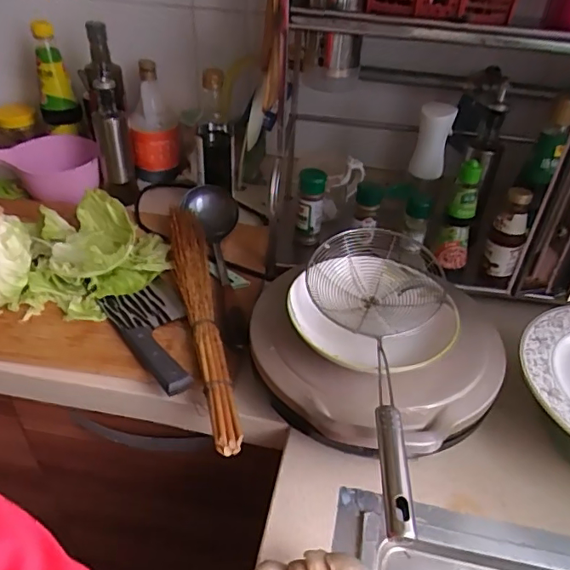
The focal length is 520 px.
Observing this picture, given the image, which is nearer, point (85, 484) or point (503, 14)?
point (503, 14)

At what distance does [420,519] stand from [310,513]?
4.18 inches

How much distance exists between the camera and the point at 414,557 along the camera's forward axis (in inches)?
18.88

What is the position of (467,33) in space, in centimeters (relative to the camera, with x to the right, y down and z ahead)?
(20.7, -28.6, 59.3)

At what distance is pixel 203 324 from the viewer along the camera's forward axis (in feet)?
2.079

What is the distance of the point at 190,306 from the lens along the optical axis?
665 millimetres

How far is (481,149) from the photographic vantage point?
0.769 m

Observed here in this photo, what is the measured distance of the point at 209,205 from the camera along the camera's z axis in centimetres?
84.1

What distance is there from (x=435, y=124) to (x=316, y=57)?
0.623 feet

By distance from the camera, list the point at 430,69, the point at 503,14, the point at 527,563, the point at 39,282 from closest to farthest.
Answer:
1. the point at 527,563
2. the point at 503,14
3. the point at 39,282
4. the point at 430,69

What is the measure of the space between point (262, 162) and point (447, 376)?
2.068ft

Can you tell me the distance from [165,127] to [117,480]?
2.042 ft

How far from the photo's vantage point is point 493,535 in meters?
0.494

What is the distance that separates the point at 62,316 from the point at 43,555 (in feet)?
1.425

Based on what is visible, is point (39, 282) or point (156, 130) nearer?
point (39, 282)

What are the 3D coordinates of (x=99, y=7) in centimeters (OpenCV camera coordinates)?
(-34.4, -51.6, 97.0)

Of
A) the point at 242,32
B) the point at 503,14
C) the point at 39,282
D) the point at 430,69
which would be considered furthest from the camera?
the point at 242,32

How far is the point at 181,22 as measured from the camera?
3.141ft

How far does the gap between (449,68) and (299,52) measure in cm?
23.4

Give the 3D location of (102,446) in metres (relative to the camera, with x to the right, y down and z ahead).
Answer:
(-0.274, 0.242, 0.784)

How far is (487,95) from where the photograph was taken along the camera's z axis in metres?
0.808

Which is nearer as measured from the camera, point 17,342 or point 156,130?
point 17,342

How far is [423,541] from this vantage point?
485 millimetres
